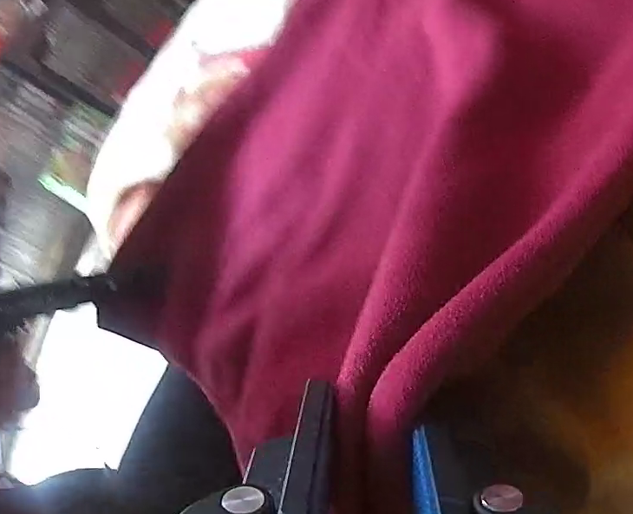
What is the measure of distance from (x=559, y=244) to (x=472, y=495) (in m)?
0.068

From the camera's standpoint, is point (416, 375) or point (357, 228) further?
point (357, 228)

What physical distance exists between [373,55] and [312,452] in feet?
0.828

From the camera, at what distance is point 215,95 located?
0.439 m

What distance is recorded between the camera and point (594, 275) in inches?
5.97

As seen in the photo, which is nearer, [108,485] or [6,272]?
[108,485]

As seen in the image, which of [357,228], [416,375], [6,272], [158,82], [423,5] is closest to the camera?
[416,375]

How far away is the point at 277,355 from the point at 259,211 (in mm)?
96

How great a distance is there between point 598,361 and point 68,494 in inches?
13.19

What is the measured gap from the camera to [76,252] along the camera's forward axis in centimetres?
226.6

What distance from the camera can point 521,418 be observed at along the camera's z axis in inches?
5.59

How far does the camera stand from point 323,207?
25.8cm

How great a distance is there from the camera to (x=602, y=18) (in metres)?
0.184

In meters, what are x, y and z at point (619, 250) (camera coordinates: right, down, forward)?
(0.094, -0.002, 0.148)

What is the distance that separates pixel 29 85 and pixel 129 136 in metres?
1.975

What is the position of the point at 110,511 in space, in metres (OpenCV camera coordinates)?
(-0.140, 0.168, 0.309)

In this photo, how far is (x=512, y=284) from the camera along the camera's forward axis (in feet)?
0.381

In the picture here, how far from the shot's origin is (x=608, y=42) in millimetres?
177

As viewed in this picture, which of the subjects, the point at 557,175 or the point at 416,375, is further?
the point at 557,175

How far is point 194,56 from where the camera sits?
1.656ft

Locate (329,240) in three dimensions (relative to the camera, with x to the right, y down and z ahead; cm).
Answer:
(0.6, -0.7, 24.4)

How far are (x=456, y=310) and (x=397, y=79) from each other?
0.186 meters

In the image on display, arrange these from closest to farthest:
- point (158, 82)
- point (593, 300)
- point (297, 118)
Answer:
1. point (593, 300)
2. point (297, 118)
3. point (158, 82)
